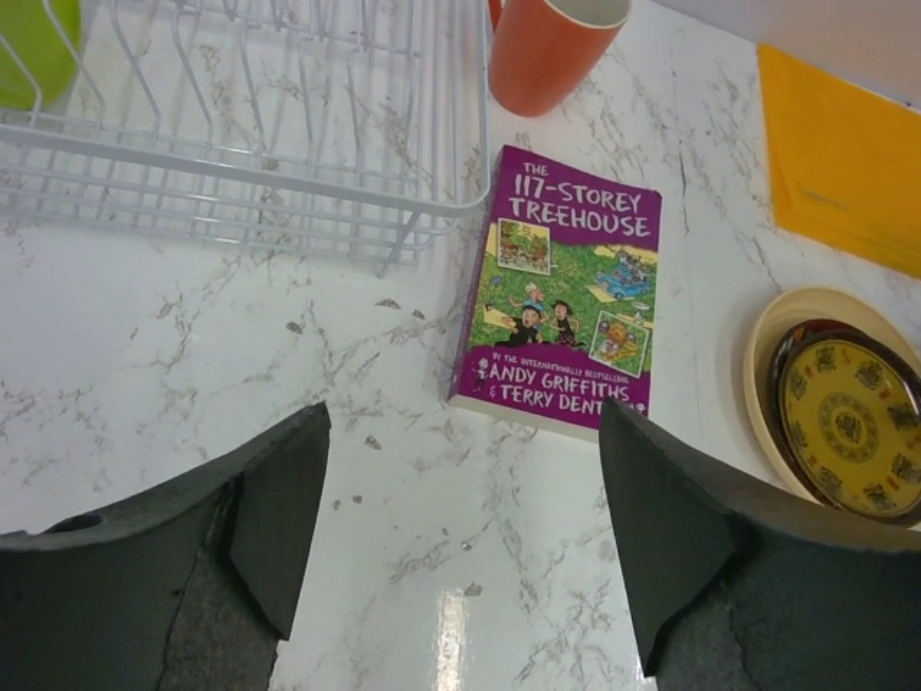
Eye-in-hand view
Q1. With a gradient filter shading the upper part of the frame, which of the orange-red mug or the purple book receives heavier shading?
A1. The orange-red mug.

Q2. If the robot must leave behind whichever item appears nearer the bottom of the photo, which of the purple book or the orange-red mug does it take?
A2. The orange-red mug.

